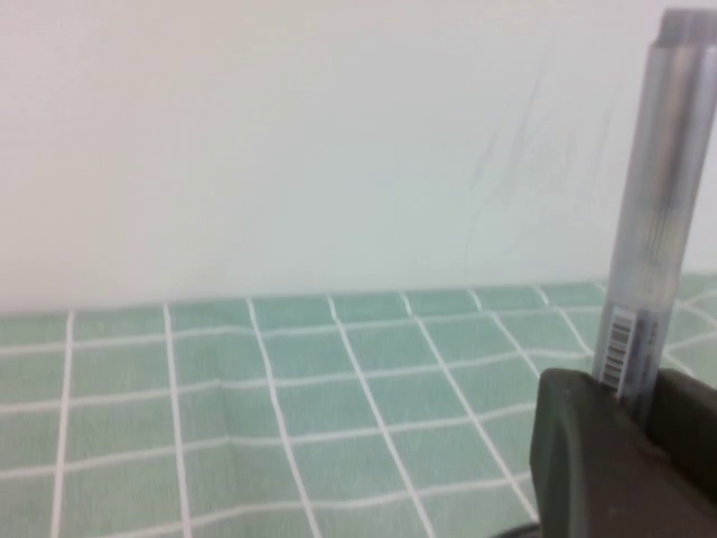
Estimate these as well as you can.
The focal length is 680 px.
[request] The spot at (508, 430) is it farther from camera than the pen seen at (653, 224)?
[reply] Yes.
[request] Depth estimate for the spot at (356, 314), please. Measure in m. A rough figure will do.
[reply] Its depth is about 0.42 meters.
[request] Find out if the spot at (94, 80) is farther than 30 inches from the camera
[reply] No.
